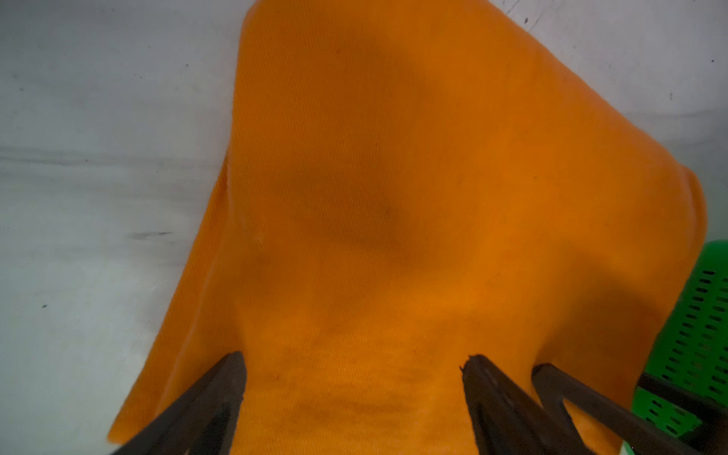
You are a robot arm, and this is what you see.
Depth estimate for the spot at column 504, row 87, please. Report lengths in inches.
About 5.4 inches

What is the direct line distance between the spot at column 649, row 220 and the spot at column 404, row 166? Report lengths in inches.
About 7.0 inches

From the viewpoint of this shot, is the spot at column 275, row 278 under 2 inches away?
No

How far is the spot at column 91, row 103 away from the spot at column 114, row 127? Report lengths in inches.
About 0.5 inches

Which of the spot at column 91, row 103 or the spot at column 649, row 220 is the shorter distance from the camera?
The spot at column 91, row 103

